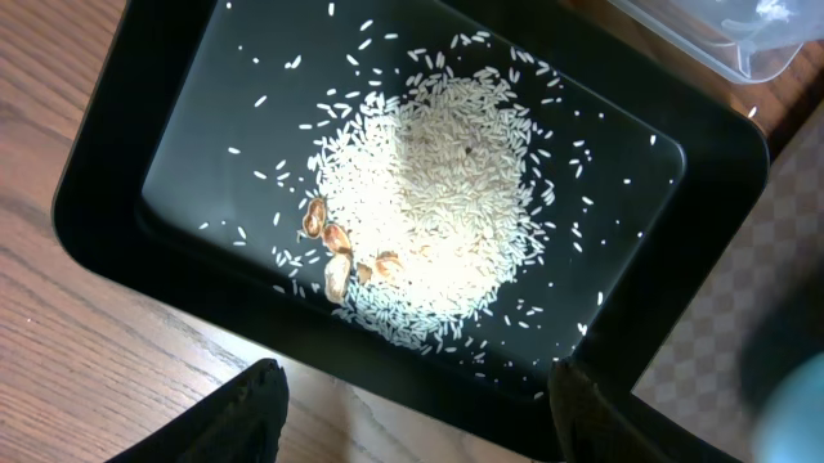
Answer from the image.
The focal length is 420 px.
What is the depth gap between the gripper fingertips and the black tray at (126, 220), along the approach direction only?
A. 0.18 meters
B. 0.12 meters
B

How much left-right adjustment before the fingers are lined up with the black tray at (126, 220)?
A. right 0.14 meters
B. left 0.14 meters
B

